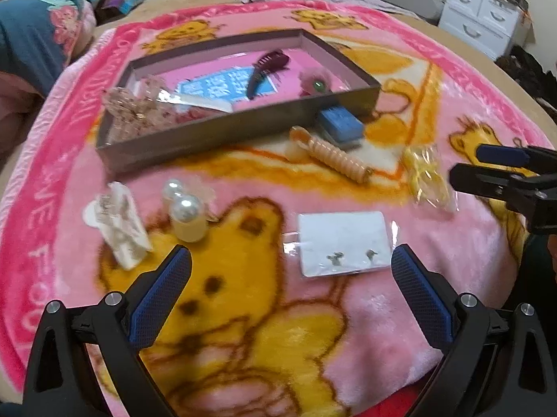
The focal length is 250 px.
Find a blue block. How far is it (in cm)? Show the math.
Location: (338, 121)
Endpoints: (323, 109), (357, 139)
Size in the image = sqrt((357 - 323)^2 + (139 - 109)^2) = 45 px
Actual size: about 4.4 cm
Depth = focal length * actual size / size in the image = 250 * 4.4 / 45 = 24.4 cm
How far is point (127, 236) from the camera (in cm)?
13.3
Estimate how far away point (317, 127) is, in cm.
25.3
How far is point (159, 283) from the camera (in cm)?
7.9
